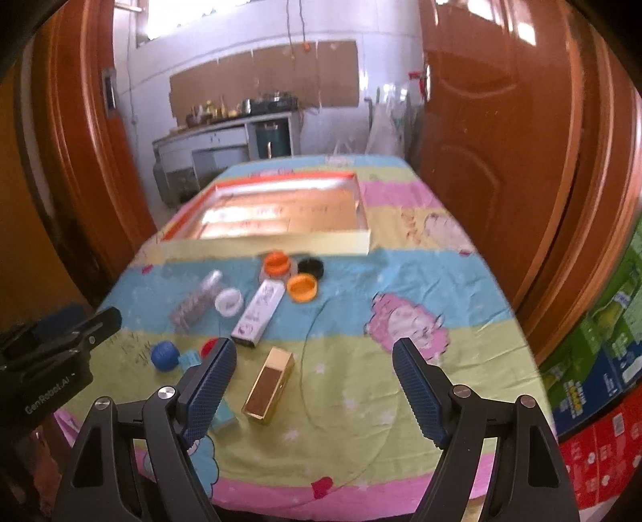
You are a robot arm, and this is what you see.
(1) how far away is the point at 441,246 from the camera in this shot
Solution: About 12.2 inches from the camera.
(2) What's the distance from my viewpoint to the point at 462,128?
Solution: It's 24.4 inches away.
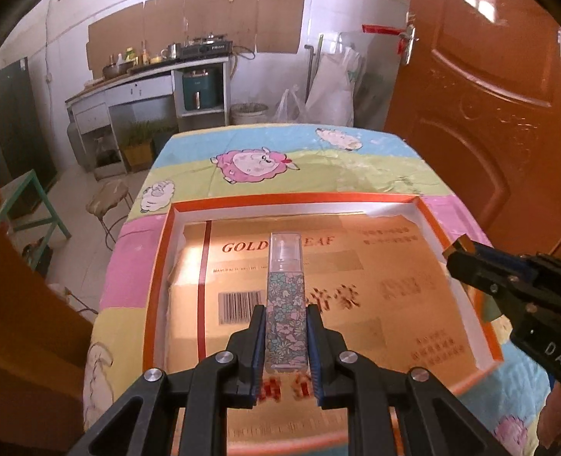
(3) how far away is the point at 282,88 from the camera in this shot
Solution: About 65.2 inches from the camera.
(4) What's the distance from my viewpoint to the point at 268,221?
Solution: It's 10.3 inches away.
